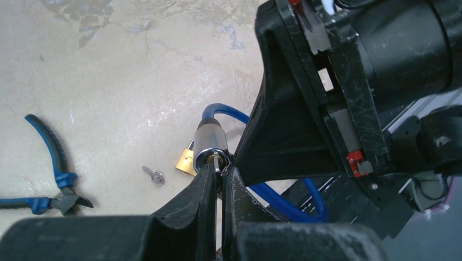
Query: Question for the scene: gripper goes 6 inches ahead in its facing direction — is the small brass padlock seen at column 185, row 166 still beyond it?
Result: no
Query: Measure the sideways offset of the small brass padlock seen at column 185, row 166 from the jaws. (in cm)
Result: left: 5.9 centimeters
